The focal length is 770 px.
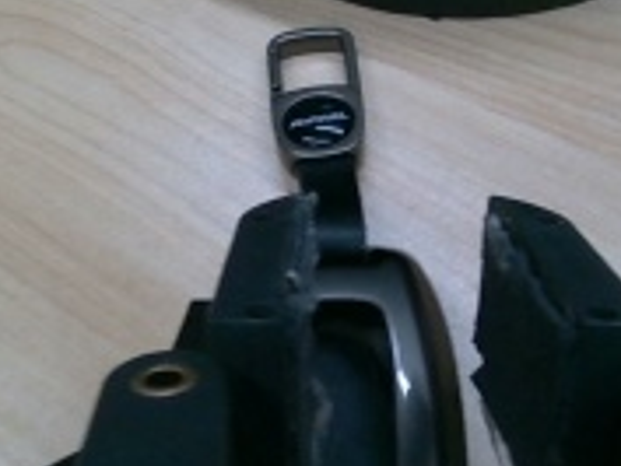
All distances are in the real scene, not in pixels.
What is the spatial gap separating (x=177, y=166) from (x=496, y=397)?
10.2cm

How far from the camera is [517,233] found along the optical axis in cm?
9.1

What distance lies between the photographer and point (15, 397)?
0.147 metres

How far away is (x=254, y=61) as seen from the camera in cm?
18.8

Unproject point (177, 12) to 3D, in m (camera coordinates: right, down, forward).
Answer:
(-0.034, -0.057, 0.199)

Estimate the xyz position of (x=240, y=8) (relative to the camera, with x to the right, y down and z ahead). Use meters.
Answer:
(-0.018, -0.058, 0.198)

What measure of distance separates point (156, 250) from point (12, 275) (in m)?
0.030

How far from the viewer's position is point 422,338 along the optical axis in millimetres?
110

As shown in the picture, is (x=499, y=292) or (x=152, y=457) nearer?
(x=152, y=457)

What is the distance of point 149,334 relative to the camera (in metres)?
0.152

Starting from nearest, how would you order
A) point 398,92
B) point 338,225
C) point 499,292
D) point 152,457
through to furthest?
point 152,457 < point 499,292 < point 338,225 < point 398,92

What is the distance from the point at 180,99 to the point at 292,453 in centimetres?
12.2

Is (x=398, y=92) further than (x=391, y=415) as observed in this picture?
Yes

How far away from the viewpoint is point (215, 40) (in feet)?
0.632

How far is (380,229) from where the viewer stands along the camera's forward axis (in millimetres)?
160

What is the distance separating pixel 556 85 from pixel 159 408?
140mm

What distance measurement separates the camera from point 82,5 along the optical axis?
0.667 ft

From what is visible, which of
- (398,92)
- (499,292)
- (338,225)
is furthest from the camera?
(398,92)

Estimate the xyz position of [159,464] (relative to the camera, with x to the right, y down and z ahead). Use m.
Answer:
(-0.012, 0.018, 0.061)

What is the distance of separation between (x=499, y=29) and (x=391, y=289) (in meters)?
0.098

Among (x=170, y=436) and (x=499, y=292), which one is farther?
(x=499, y=292)

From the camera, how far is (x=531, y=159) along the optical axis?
0.167m

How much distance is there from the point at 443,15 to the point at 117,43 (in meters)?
0.083
